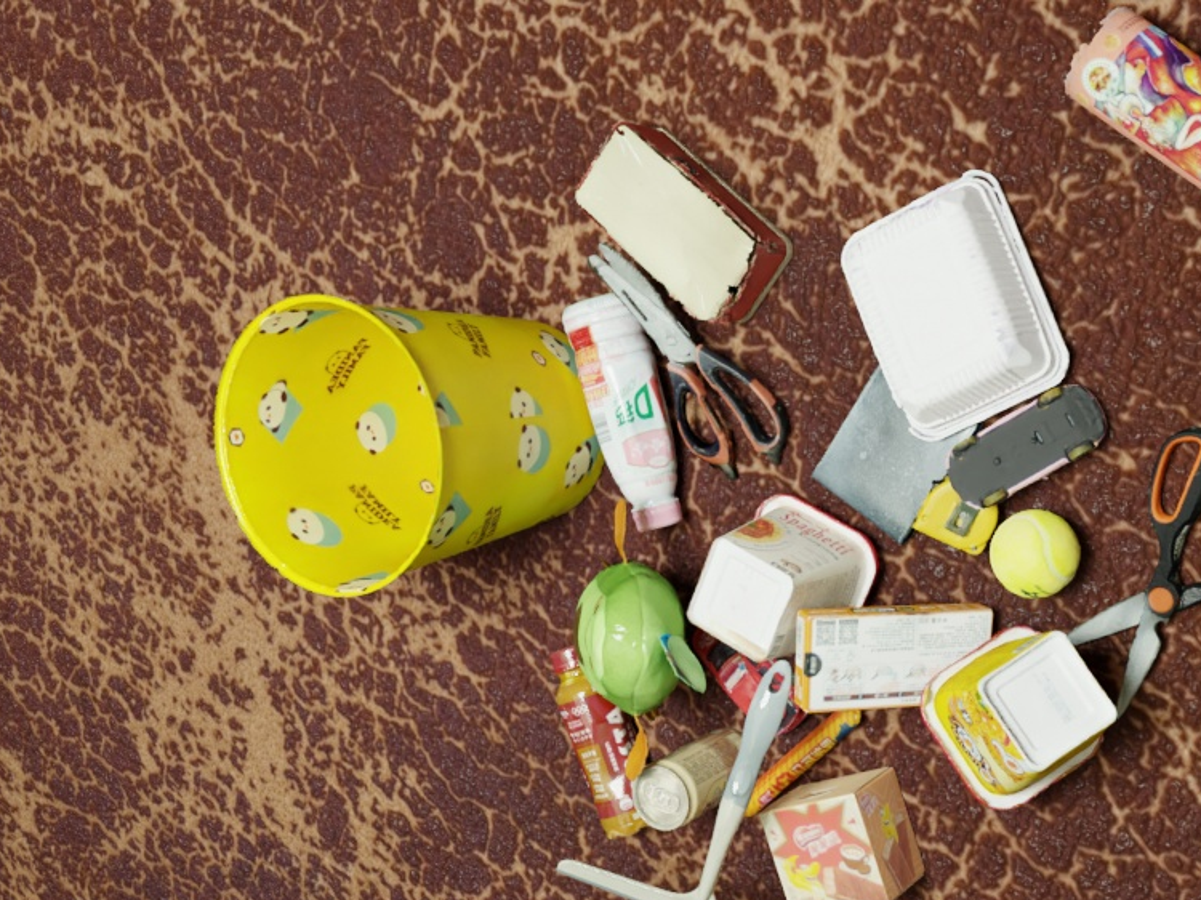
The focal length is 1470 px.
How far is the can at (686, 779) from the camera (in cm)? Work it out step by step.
Edge pixels: (633, 802), (740, 743)
Actual span across the view ≈ 10.3 cm
Span in the image = √((740 − 633)² + (802 − 743)²) = 122 px
Distance from the camera = focal length × actual span ÷ span in the image = 1470 × 10.3 ÷ 122 = 124.1 cm
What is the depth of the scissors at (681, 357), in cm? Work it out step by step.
Edge pixels: (588, 263), (785, 445)
Actual span across the view ≈ 21.8 cm
Span in the image = √((785 − 588)² + (445 − 263)²) = 268 px
Distance from the camera = focal length × actual span ÷ span in the image = 1470 × 21.8 ÷ 268 = 119.6 cm
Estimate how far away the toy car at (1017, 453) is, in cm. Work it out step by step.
Edge pixels: (953, 487), (1100, 404)
Actual span across the view ≈ 12.4 cm
Span in the image = √((1100 − 953)² + (487 − 404)²) = 169 px
Distance from the camera = focal length × actual span ÷ span in the image = 1470 × 12.4 ÷ 169 = 107.9 cm
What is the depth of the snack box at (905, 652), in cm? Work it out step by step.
Edge pixels: (796, 643), (992, 634)
Actual span across the view ≈ 15.0 cm
Span in the image = √((992 − 796)² + (643 − 634)²) = 196 px
Distance from the camera = focal length × actual span ÷ span in the image = 1470 × 15.0 ÷ 196 = 112.5 cm
